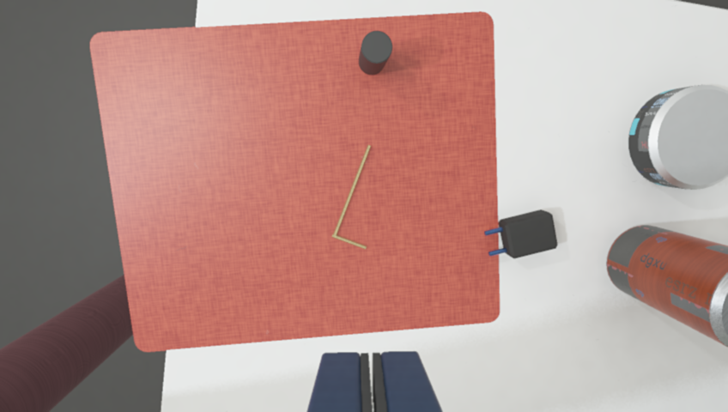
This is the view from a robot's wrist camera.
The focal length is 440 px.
The range from the camera to point (89, 81) is 110.9 cm.
The distance between the camera and the plug near (525, 234) comes out to 37.2 cm.
Checking the hex key near (348, 201) against the cylinder near (374, 52), the one with less depth is the cylinder.
The can near (674, 276) sits 31.8 cm from the camera.
In this image, the depth of point (423, 207) is roughly 38.6 cm.
Going straight from the can near (674, 276) to the cylinder near (374, 52) covers 27.1 cm.
The distance between the lens and point (134, 284) is 38.3 cm.
The image puts point (166, 172) at a depth of 37.0 cm.
